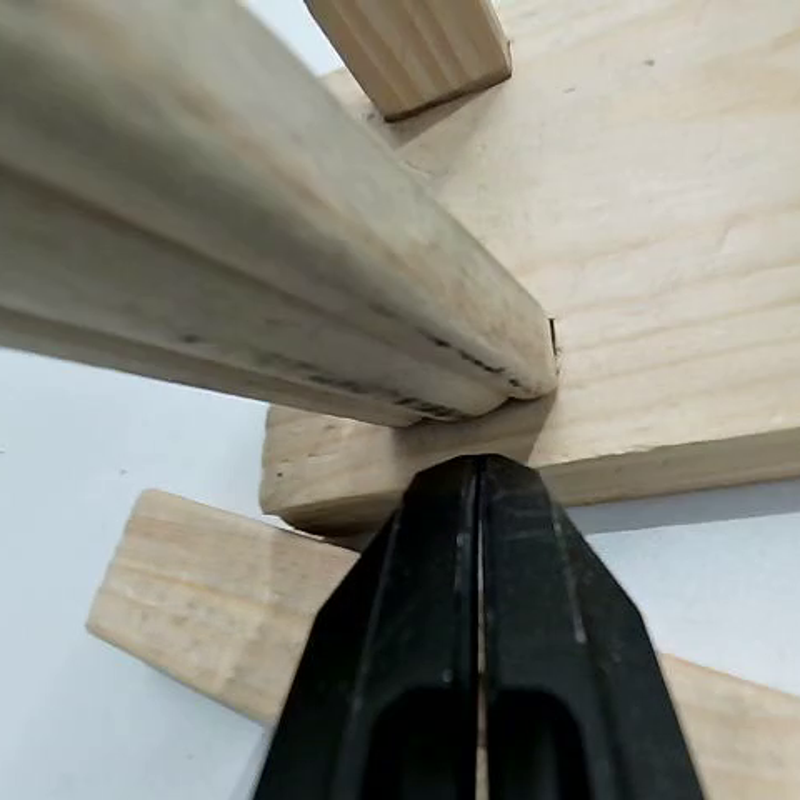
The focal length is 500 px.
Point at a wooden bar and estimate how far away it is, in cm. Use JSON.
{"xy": [159, 204], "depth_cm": 3.9}
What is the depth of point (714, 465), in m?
0.092
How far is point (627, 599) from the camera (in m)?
0.062
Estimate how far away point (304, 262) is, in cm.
4.9
